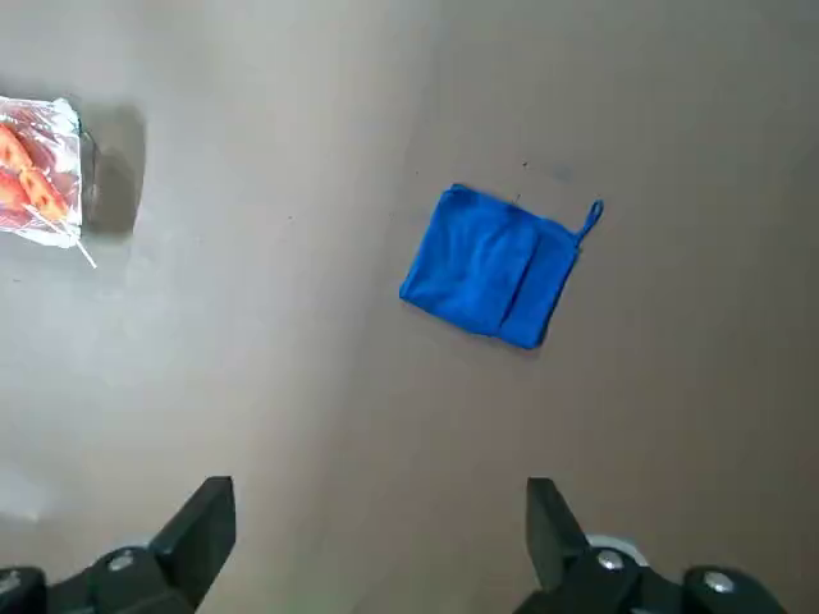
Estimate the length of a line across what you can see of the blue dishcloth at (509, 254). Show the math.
Real size ≈ 17.0 cm
Edges: (431, 218), (564, 279)
Size in the image = √((564 − 431)² + (279 − 218)²) = 146 px
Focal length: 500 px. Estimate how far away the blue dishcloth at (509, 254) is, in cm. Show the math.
Depth = focal length × real size ÷ size in the image = 500 × 17.0 ÷ 146 = 58.2 cm
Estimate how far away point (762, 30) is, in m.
0.530
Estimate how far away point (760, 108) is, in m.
0.542
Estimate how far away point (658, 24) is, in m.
0.533
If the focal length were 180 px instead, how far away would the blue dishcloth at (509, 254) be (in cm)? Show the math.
Depth = focal length × real size ÷ size in the image = 180 × 17.0 ÷ 146 = 21.0 cm
